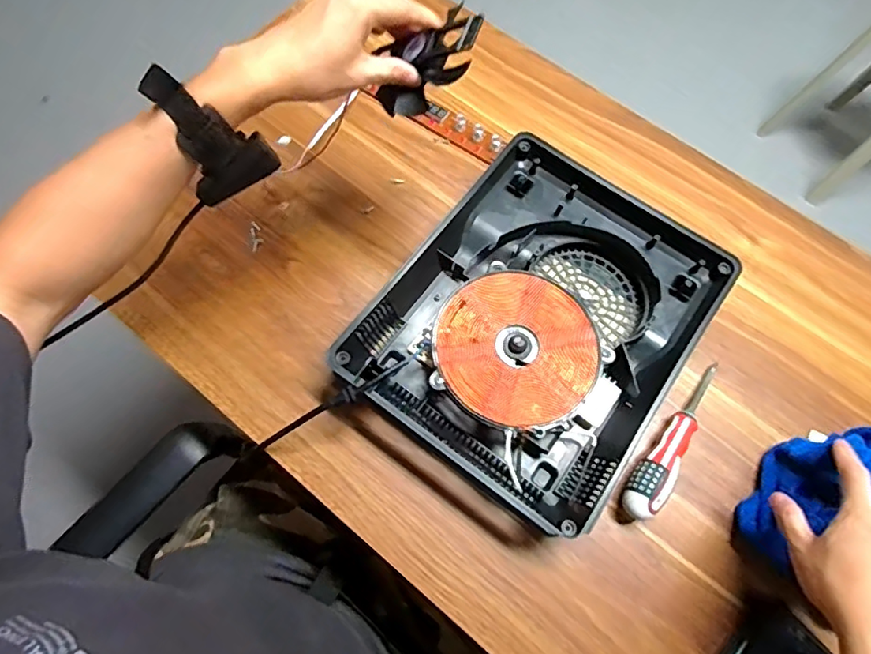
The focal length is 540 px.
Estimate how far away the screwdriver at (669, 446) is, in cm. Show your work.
Edge pixels: (711, 363), (633, 520)
Actual size parallel to the image plane ≈ 16.9 cm
Apparent size = √((711 − 633)² + (520 − 363)²) = 175 px
Distance = focal length × actual size / apparent size = 540 × 16.9 / 175 = 52.1 cm
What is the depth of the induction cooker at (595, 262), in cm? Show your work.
Edge pixels: (624, 191), (444, 462)
Actual size parallel to the image plane ≈ 32.8 cm
Apparent size = √((624 − 444)² + (462 − 191)²) = 325 px
Distance = focal length × actual size / apparent size = 540 × 32.8 / 325 = 54.5 cm
